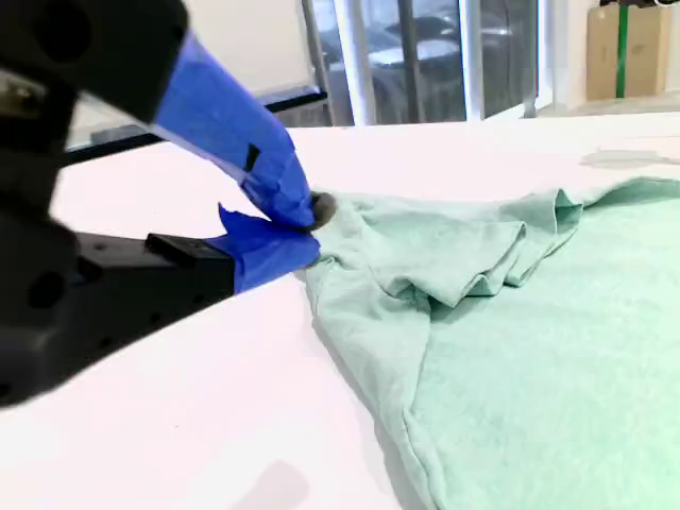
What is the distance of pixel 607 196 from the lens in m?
0.21

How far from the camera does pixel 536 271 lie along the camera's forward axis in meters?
0.17

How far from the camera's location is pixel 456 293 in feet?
0.50

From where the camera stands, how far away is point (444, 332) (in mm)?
145

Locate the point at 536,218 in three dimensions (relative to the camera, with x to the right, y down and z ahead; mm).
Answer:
(88, -19, 190)

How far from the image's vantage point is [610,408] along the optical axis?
109 millimetres

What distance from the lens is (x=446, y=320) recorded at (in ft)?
0.49

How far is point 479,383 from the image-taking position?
4.89 inches

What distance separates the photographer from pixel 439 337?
0.14 meters

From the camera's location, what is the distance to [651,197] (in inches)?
7.88
